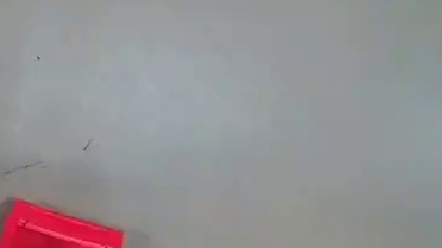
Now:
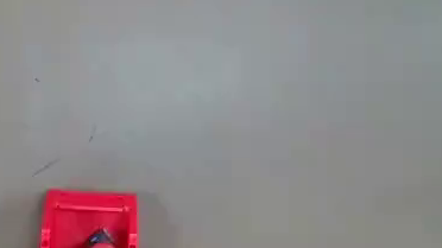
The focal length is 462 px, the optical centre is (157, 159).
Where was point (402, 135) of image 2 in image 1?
[434, 231]
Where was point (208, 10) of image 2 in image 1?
[262, 32]
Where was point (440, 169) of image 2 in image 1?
out of view
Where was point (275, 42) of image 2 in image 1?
[326, 90]
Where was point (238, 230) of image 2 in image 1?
out of view
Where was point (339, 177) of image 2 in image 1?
out of view
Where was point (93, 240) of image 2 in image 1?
out of view
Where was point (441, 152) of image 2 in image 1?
out of view
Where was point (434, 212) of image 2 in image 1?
out of view
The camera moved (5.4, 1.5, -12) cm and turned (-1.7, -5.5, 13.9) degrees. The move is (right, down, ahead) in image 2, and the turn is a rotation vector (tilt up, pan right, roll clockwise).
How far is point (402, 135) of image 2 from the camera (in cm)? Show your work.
Match in image 1: (434, 231)
Lens distortion: small
Corrected for the turn = (434, 231) rotated by (1.7, 5.5, -13.9) degrees = (506, 143)
Shift in x = 506 - 402 = 104 px
Pixels from centre = 506 - 157 = 349 px
Depth = (focal length * move right - pixels from centre * move ahead) / shift = (462 * 5.4 - 349 * (-12)) / 104 = (2494.8 - (-4188)) / 104 = 6682.8 / 104 = 64.3 cm
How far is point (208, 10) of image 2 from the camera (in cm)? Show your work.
Match in image 1: (262, 32)
Lens distortion: small
Corrected for the turn = (262, 32) rotated by (1.7, 5.5, -13.9) degrees = (274, -14)
Shift in x = 274 - 208 = 66 px
Pixels from centre = 274 - 157 = 117 px
Depth = (focal length * move right - pixels from centre * move ahead) / shift = (462 * 5.4 - 117 * (-12)) / 66 = (2494.8 - (-1404)) / 66 = 3898.8 / 66 = 59.1 cm
